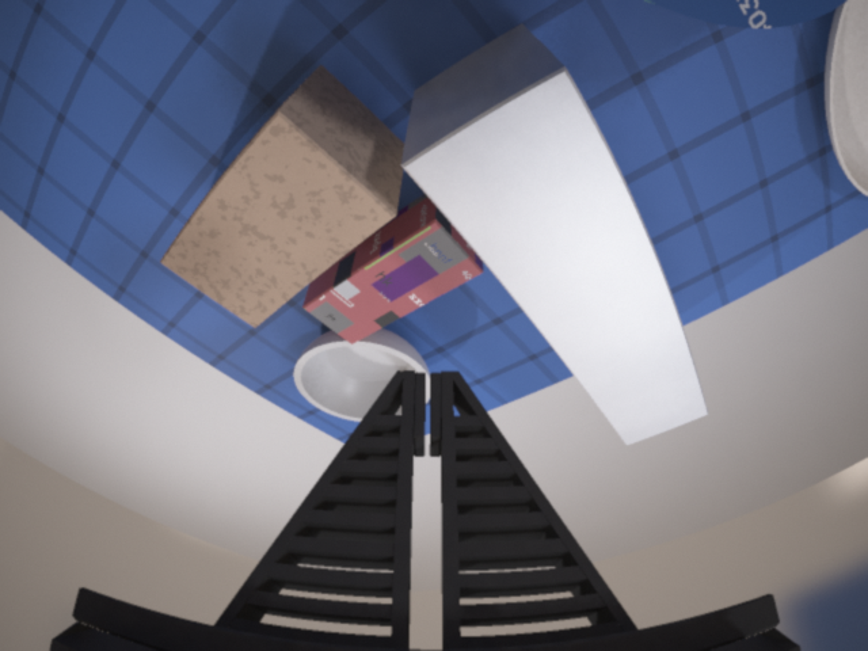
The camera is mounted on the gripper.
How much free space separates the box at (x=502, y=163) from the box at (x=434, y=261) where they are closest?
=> 1.7 centimeters
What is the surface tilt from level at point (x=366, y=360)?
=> 0 degrees
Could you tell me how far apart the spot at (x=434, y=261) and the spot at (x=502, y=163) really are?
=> 7.7 centimeters
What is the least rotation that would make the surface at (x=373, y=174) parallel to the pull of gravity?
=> 0 degrees
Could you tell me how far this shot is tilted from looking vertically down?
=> 47 degrees
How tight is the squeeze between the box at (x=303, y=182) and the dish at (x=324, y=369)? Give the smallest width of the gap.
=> 4.6 centimeters
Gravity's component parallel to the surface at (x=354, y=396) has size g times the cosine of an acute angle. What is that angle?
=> 31 degrees
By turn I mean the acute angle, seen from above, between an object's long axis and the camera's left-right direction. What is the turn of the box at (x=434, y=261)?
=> 38 degrees
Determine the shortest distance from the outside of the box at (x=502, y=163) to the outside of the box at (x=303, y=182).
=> 1.7 centimeters
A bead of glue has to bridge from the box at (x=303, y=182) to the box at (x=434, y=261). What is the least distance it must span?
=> 1.8 centimeters
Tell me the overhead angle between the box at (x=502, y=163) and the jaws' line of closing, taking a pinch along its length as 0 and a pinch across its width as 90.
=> 53 degrees
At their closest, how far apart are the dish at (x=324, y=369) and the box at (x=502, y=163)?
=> 7.9 centimeters
